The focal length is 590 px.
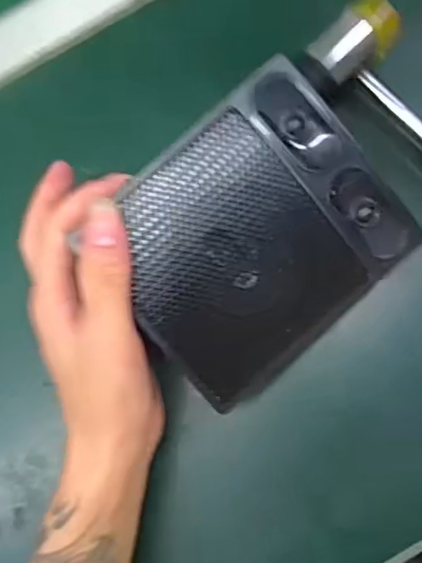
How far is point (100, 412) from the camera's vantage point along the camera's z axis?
286mm

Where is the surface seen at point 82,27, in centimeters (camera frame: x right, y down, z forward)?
(-9.0, -17.8, 41.7)

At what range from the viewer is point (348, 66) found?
373mm

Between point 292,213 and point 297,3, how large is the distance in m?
0.237

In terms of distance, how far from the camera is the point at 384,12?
0.369 meters

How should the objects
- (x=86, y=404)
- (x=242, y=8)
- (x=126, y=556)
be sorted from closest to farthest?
(x=86, y=404) → (x=126, y=556) → (x=242, y=8)

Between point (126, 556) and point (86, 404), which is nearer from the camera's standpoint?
point (86, 404)

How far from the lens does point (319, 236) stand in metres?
0.295

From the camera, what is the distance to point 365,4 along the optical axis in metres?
0.369

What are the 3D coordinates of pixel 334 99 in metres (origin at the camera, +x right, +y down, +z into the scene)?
(0.080, -0.117, 0.380)

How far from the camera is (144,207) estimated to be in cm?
29.0

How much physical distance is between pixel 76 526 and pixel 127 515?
0.030m

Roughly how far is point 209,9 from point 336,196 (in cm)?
24.4

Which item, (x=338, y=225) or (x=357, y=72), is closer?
(x=338, y=225)

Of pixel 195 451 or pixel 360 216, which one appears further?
pixel 195 451

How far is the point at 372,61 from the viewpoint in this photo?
15.02 inches

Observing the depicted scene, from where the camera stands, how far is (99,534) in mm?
297

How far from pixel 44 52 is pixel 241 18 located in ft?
0.502

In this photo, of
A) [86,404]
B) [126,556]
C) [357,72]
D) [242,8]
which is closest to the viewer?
[86,404]

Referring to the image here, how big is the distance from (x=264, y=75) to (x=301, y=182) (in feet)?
0.181

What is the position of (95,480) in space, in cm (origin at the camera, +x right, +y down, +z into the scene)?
(-5.7, 9.9, 29.3)

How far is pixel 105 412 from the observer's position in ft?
0.937

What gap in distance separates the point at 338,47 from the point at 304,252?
0.156 metres
